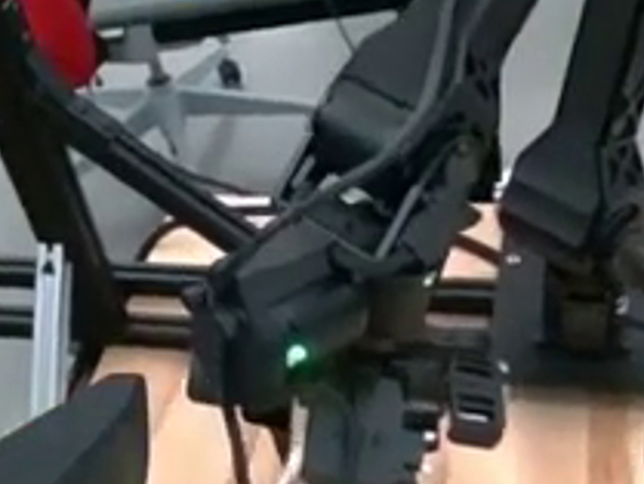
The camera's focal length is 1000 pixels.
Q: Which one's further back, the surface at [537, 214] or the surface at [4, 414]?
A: The surface at [4, 414]
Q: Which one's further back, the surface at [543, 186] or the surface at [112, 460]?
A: The surface at [543, 186]
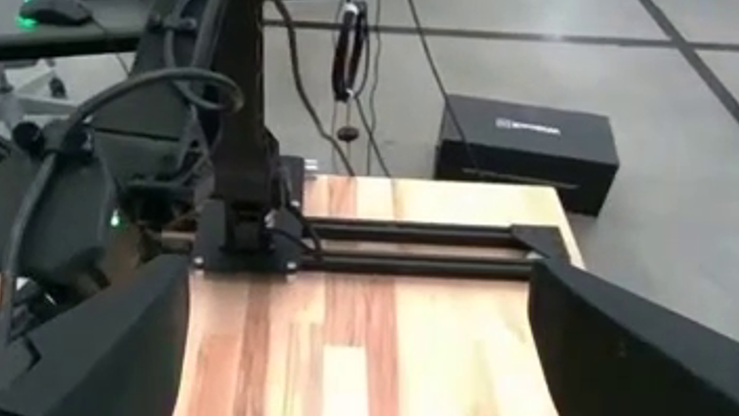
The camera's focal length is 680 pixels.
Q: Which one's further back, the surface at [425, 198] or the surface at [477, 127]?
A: The surface at [477, 127]
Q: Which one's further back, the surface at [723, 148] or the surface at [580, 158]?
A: The surface at [723, 148]
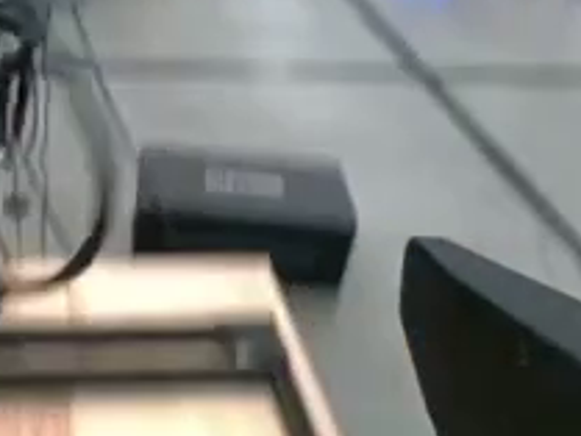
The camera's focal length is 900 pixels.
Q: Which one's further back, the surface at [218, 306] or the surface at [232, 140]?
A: The surface at [232, 140]
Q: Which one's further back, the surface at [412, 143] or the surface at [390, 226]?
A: The surface at [412, 143]
